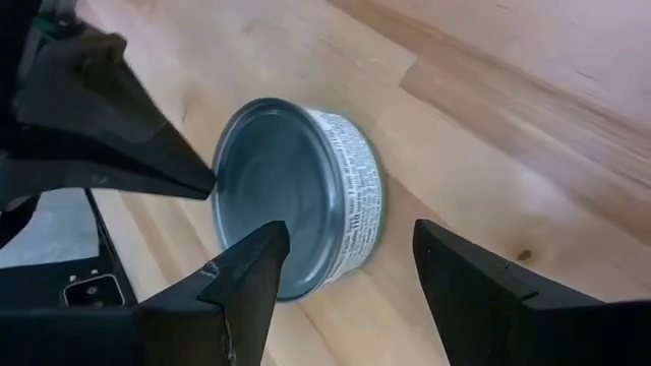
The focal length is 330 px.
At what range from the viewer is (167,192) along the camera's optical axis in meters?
0.155

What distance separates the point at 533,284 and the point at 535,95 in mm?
65

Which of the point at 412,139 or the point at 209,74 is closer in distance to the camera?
the point at 412,139

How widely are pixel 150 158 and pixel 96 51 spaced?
46mm

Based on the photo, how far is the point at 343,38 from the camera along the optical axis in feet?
0.489

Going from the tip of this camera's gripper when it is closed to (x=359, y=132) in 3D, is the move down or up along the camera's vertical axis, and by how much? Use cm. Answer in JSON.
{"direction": "up", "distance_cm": 3.9}

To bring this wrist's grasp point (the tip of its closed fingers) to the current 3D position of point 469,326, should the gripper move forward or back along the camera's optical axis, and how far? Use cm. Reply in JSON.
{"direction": "back", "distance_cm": 3.4}

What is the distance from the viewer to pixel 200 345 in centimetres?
4.8

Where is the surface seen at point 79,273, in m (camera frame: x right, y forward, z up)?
(-0.246, 0.330, -0.095)

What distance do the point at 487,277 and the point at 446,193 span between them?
0.189 ft

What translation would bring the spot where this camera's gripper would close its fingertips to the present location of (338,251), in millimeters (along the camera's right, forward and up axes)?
(-5, 10, -7)

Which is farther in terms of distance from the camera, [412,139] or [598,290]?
[412,139]

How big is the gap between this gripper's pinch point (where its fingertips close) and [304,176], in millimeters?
31

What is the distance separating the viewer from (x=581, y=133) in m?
0.096

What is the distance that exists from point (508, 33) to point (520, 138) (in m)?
0.035

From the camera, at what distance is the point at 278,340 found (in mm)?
190

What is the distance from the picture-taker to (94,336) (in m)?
0.034

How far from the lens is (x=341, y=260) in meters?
0.124

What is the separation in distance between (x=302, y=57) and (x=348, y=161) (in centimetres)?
7.3

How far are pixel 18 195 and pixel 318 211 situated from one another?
11.9 cm

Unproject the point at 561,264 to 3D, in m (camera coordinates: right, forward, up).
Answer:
(0.073, 0.101, -0.026)

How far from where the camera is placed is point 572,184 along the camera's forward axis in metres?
0.098

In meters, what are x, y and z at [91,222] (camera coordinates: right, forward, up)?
(-0.277, 0.390, -0.050)

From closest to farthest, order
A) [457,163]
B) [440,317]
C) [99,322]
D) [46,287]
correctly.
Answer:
1. [99,322]
2. [440,317]
3. [457,163]
4. [46,287]

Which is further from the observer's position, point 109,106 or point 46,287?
point 46,287

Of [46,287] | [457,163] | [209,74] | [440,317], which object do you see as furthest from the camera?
[46,287]

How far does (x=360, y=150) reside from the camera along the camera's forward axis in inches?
5.06
